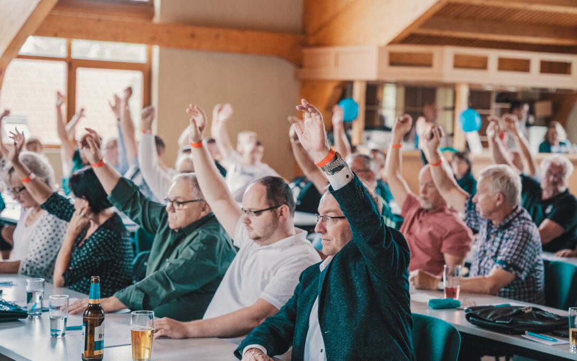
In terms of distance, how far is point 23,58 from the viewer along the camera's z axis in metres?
10.2

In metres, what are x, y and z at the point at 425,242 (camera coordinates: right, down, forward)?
(0.86, 0.39, 4.25)

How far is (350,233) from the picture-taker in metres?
2.40

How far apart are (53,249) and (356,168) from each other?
206 cm

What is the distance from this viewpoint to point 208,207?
3.40 m

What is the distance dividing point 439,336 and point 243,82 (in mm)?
9452

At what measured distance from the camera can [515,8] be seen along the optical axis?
10.8 meters

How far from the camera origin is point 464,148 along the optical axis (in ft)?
34.2

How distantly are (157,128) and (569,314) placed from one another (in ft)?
29.2

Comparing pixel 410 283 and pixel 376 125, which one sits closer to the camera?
pixel 410 283

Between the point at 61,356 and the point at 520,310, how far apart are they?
6.21ft

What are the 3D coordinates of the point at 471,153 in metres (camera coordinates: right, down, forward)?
(2.74, -0.40, 10.15)

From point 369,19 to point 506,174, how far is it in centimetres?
699

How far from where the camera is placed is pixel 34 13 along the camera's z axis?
19.1 feet

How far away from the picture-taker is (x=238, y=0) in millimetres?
11352

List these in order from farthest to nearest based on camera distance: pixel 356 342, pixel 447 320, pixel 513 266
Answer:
pixel 513 266, pixel 447 320, pixel 356 342

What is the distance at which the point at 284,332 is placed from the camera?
2.47 metres

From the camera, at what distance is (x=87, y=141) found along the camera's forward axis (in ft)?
12.1

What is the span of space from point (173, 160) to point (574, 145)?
7.00 m

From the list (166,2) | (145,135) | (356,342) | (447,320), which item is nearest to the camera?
(356,342)

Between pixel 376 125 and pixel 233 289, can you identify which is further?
pixel 376 125

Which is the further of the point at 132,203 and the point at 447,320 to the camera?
the point at 132,203

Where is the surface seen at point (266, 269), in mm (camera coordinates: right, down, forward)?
(-93, 383, 2906)
